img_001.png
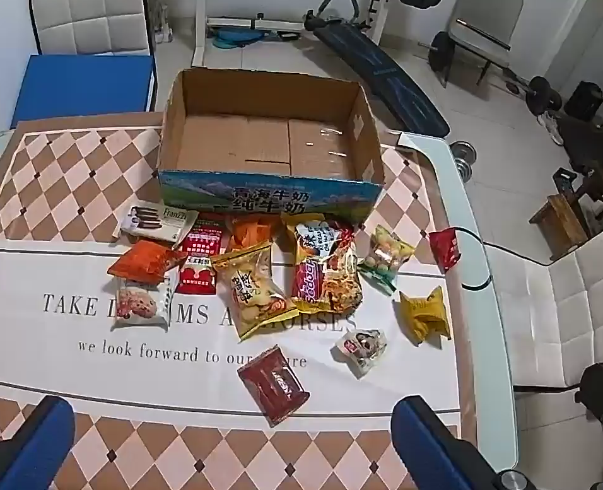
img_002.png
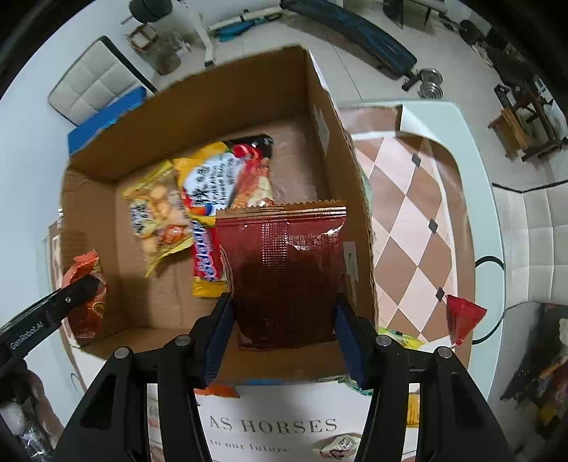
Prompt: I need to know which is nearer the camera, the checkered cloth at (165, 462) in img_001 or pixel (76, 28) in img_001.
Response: The checkered cloth at (165, 462) in img_001.

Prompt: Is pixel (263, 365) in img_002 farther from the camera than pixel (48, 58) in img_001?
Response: No.

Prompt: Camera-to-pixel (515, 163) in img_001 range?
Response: 2.019 m.

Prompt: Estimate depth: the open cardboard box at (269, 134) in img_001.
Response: 0.739 m.

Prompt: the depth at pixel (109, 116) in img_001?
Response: 0.709 m.

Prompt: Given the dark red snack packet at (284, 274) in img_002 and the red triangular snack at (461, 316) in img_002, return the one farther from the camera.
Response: The red triangular snack.

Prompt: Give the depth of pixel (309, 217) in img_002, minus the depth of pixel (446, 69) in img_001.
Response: -2.069 m.

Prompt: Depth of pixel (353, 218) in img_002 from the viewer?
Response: 0.156 m.

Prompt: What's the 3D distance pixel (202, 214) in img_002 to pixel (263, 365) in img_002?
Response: 0.153 m.

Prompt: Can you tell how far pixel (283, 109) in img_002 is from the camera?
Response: 0.228 m.

